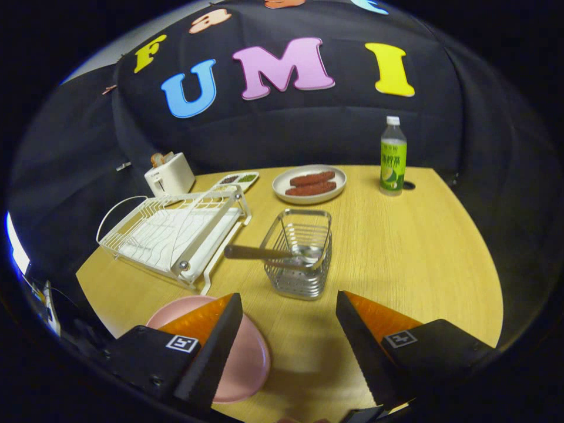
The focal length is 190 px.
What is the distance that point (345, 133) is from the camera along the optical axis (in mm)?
628

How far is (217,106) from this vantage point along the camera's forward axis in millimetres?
643

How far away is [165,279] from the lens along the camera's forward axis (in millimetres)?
325

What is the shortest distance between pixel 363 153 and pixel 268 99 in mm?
427

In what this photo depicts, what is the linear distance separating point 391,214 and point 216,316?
1.297 ft

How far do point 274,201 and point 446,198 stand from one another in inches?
18.58

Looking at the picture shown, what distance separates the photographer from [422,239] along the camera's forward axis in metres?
0.289

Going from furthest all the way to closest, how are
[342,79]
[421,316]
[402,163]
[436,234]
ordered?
[342,79] > [402,163] > [436,234] > [421,316]

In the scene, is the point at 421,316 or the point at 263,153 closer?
the point at 421,316

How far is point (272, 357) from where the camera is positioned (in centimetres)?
17.4

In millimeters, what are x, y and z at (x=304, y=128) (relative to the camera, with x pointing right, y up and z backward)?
(78, 353, -653)

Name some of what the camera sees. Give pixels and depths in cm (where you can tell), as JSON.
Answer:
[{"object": "wire basket", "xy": [299, 255]}, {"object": "dish rack", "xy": [176, 235]}, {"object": "pink plate", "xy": [247, 358], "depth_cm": 16.9}, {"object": "spoon", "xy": [261, 253], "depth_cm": 21.8}]

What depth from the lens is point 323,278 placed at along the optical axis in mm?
258

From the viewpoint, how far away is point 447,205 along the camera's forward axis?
1.140ft

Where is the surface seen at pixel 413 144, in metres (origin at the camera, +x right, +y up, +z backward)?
(0.510, 0.311, -0.580)

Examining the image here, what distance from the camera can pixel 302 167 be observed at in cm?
59.7

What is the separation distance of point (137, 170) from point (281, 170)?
92.1 centimetres

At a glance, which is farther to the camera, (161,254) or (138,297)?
(161,254)
